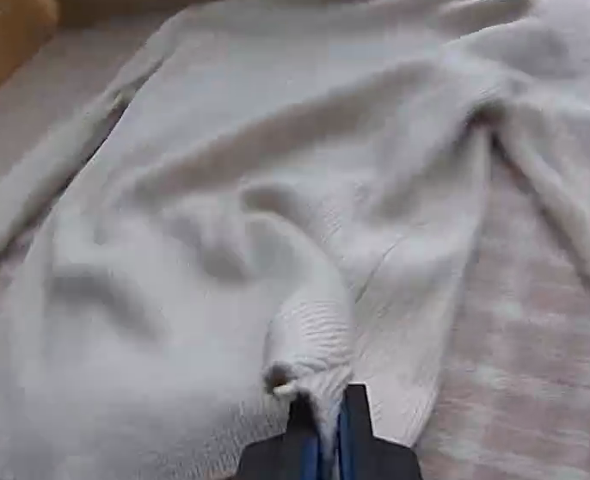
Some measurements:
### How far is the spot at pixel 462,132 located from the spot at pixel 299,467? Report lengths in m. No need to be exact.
0.27m.

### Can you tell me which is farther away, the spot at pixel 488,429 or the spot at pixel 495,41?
The spot at pixel 495,41.

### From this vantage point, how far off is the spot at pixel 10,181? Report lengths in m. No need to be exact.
0.45m.

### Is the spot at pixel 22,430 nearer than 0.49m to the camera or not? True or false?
True.

